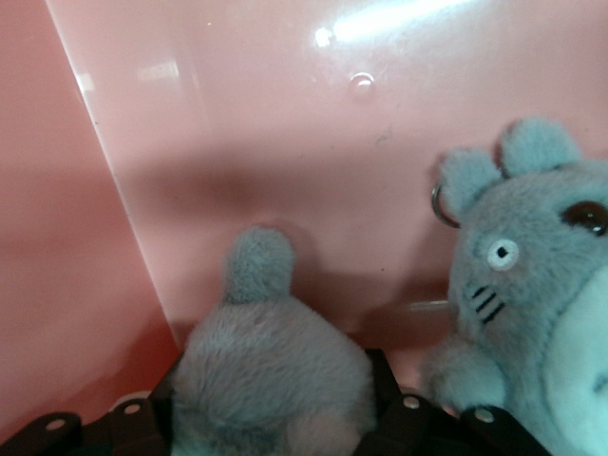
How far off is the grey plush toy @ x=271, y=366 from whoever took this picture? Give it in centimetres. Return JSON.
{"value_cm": 11.0}

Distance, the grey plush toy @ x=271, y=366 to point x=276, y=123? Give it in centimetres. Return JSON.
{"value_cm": 8.7}

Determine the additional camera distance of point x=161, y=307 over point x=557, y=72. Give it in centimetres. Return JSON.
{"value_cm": 4.9}

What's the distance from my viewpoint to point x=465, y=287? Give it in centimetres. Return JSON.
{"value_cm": 11.6}

